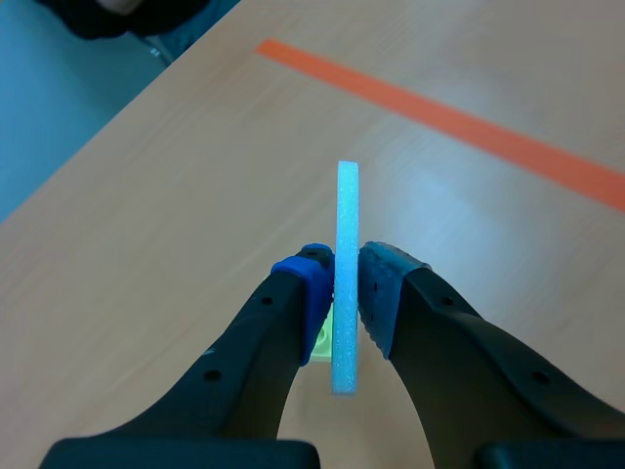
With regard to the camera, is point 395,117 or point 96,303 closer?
point 395,117

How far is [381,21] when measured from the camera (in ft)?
1.023

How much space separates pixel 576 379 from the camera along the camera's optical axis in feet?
0.519

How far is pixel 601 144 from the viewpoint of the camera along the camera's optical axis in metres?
0.200

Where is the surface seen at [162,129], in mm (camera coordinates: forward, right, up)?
(362, -145, 107)

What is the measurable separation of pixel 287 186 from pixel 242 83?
138 millimetres

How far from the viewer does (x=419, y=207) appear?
0.730 feet

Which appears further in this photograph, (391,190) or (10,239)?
(10,239)

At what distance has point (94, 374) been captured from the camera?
258 millimetres

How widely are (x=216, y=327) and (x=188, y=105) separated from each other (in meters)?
0.231

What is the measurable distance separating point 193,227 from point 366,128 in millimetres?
144

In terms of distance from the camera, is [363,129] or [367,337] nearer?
[367,337]

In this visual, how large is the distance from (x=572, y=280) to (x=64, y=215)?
0.403m

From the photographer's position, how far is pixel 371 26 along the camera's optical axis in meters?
0.313

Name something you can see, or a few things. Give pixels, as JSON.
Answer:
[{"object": "white card", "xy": [344, 275]}]

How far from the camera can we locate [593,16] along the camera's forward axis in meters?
0.238

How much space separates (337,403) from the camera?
0.624ft

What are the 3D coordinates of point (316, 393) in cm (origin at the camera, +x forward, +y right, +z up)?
(19.6, 0.1, -7.8)
